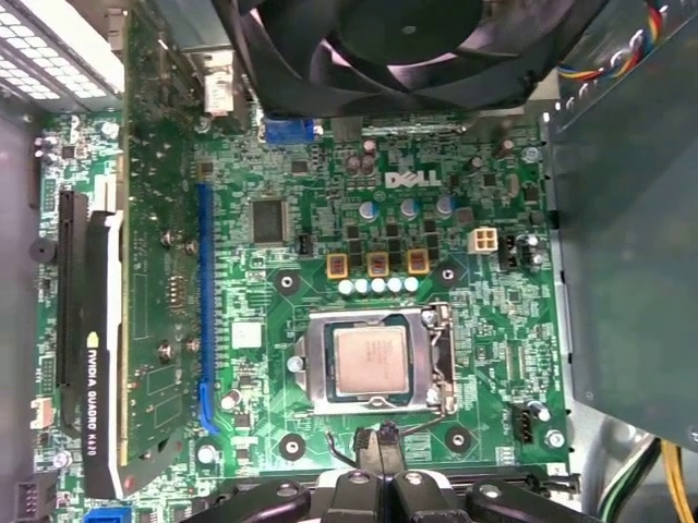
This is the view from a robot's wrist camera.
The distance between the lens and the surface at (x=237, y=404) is eight inches.
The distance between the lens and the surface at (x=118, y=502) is eight inches.
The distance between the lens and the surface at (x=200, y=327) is seven inches.
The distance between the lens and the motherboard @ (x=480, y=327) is eight inches.
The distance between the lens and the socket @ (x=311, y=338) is eight inches.
